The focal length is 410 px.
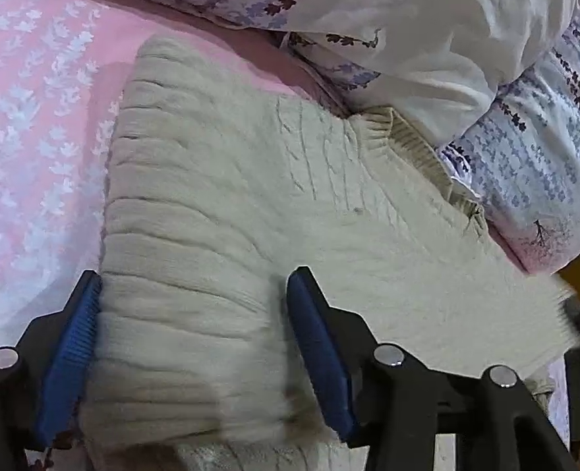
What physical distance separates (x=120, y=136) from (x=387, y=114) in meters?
0.179

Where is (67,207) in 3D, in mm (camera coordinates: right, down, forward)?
(-69, -7, 113)

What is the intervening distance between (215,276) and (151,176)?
0.038 metres

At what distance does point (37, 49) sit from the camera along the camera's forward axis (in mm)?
121

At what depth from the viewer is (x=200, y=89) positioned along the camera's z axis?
0.145 m

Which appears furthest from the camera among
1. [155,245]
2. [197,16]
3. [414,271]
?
[414,271]

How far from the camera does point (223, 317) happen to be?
11.0cm

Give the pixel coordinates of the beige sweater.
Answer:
[265, 209]

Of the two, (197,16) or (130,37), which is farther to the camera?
(197,16)

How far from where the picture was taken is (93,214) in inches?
4.69

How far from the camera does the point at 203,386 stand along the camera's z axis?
0.099m

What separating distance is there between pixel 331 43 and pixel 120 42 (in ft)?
0.392

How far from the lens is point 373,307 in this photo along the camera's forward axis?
0.198 m

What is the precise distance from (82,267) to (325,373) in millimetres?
76

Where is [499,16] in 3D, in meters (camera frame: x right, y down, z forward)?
(0.134, -0.120, 0.195)

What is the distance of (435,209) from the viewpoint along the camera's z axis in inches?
12.50

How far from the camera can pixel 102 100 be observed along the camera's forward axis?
0.136 m

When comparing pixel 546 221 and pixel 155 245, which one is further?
pixel 546 221
